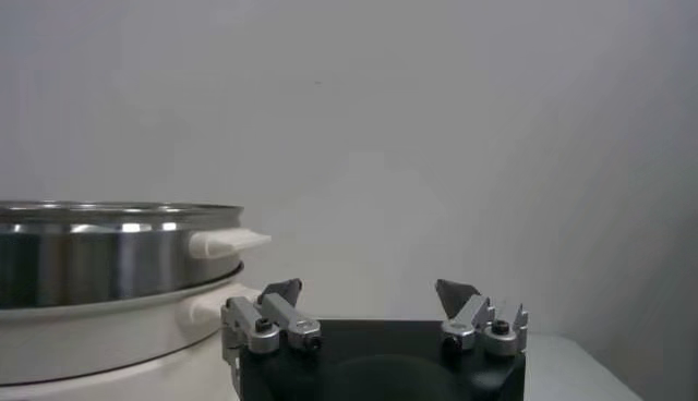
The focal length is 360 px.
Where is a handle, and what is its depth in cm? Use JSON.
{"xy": [216, 244], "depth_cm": 32.6}
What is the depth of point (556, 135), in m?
0.652
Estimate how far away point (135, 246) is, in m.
0.291
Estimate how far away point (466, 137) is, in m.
0.670
